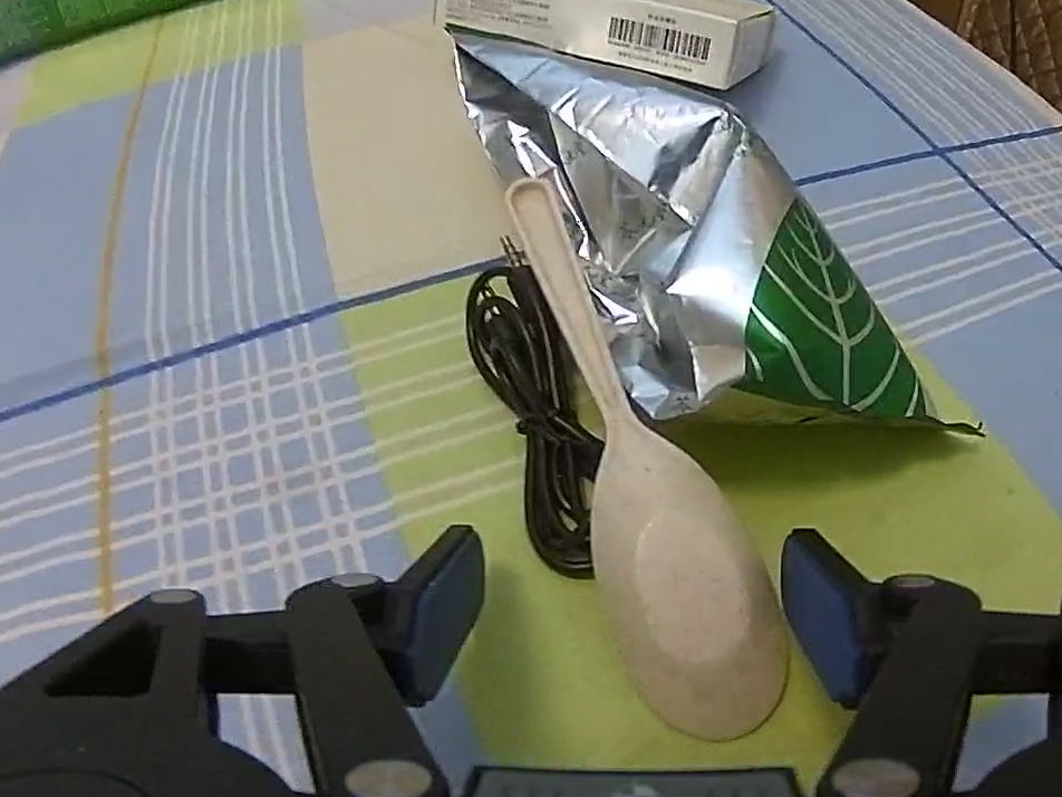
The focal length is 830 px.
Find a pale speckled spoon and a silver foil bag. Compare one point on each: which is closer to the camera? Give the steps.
Pale speckled spoon: at (691, 604), depth ≈ 14.8 cm
Silver foil bag: at (721, 287), depth ≈ 17.9 cm
Comparison: 14.8 < 17.9
Closer to the camera: pale speckled spoon
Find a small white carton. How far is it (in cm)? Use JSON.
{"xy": [691, 35], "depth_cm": 26.7}
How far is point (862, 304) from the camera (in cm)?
19.8
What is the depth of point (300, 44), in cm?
32.6
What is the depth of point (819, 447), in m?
0.197
